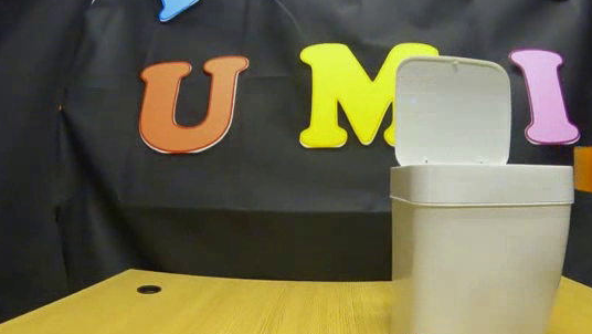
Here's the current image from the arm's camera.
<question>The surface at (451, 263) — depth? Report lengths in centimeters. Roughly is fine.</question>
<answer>28 centimeters</answer>
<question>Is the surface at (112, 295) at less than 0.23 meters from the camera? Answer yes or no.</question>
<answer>no</answer>
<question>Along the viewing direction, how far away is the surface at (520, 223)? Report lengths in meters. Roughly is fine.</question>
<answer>0.27 meters</answer>
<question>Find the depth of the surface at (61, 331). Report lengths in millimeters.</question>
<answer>379 millimeters</answer>
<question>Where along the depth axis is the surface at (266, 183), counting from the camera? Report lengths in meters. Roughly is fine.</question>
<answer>0.77 meters</answer>
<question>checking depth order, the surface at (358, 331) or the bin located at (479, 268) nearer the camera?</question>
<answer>the bin located at (479, 268)</answer>
